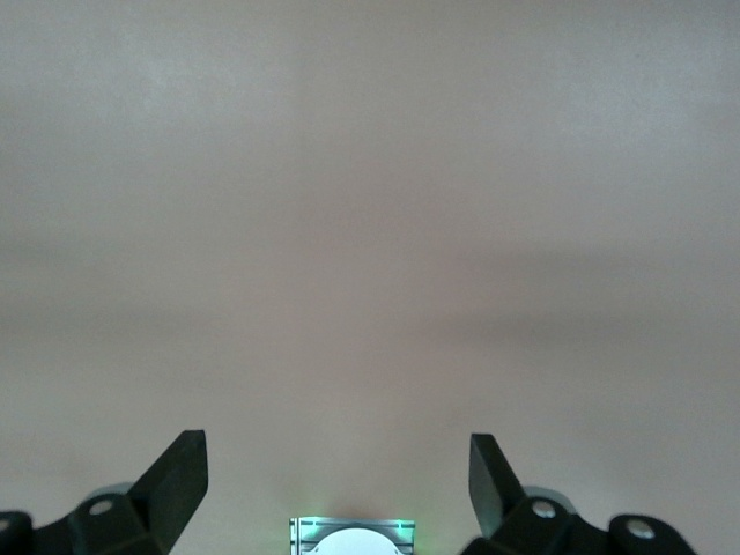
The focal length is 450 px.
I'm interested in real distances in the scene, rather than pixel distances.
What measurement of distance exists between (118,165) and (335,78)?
0.933ft

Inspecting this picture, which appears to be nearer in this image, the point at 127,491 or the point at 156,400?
the point at 127,491

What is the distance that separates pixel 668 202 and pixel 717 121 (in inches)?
4.08

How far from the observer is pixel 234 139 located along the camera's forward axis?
1.748 feet

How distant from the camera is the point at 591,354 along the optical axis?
24.29 inches

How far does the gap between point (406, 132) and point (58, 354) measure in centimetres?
55.7

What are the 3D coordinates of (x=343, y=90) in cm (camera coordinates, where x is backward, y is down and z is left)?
(-51.8, -21.9, 3.4)

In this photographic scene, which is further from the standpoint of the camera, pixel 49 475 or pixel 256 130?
pixel 49 475

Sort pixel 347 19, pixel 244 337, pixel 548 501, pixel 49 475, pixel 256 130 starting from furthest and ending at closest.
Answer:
pixel 49 475
pixel 244 337
pixel 256 130
pixel 347 19
pixel 548 501

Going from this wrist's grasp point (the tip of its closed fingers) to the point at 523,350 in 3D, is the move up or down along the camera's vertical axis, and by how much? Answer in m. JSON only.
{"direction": "down", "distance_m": 0.039}

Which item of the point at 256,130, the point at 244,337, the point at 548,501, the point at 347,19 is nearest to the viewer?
the point at 548,501

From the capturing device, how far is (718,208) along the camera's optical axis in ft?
1.832

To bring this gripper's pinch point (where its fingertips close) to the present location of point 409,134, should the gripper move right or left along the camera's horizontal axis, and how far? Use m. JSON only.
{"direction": "right", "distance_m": 0.055}

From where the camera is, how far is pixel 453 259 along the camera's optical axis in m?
0.577

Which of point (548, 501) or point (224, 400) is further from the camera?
point (224, 400)

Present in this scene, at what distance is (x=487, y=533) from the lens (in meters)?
0.123

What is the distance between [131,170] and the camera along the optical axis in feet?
1.779

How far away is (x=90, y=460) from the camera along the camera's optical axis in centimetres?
66.4

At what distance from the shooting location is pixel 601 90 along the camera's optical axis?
20.41 inches

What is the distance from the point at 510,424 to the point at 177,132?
59.3 centimetres

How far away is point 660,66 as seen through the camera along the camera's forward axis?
1.675ft

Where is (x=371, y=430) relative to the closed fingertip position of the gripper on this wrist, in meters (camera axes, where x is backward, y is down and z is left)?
(-0.487, 0.161, -0.009)

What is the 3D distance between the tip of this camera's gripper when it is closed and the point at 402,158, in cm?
43.2

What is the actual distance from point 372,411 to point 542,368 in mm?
247

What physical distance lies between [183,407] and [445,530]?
1.470 feet

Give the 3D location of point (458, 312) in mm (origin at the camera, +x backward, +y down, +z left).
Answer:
(-598, 45, -114)

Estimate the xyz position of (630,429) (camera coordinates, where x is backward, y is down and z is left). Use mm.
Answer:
(-652, 221, -379)
